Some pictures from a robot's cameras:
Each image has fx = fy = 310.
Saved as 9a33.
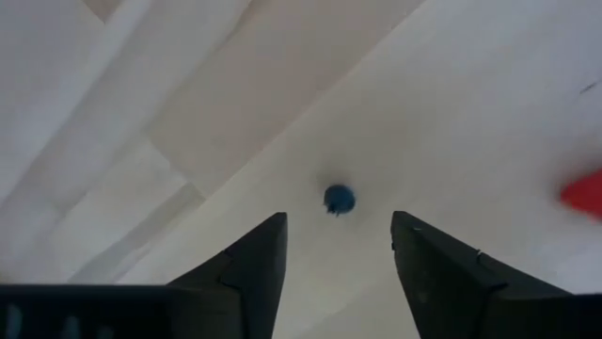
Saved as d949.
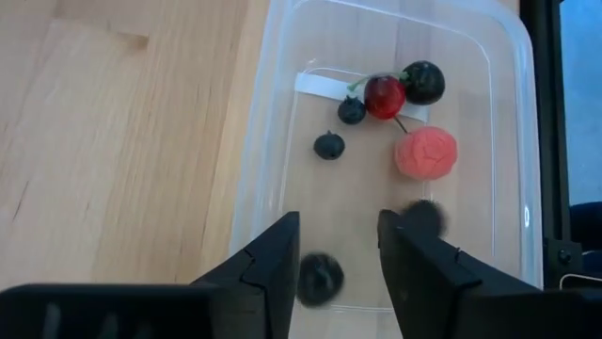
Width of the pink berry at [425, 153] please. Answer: 33 millimetres
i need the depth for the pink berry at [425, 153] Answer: 157 millimetres
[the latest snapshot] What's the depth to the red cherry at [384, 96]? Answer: 160 millimetres
